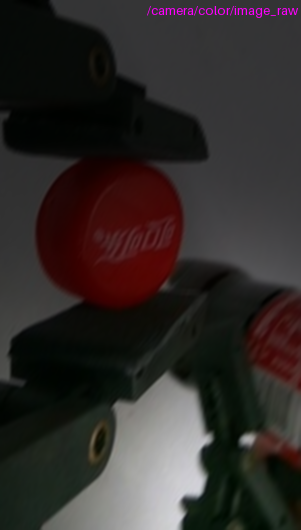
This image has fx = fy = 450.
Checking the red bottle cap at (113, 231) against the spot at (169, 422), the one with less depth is the red bottle cap at (113, 231).
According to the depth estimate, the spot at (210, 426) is 17.5 cm from the camera.
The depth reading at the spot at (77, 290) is 9.4 cm.
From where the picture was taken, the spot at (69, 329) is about 9.3 cm away.
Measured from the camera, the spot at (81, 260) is 8.9 cm away.
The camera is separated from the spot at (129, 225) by 9.4 cm.
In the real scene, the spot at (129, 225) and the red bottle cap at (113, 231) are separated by 0.4 cm, point to point.
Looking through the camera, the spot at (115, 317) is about 9.8 cm away.
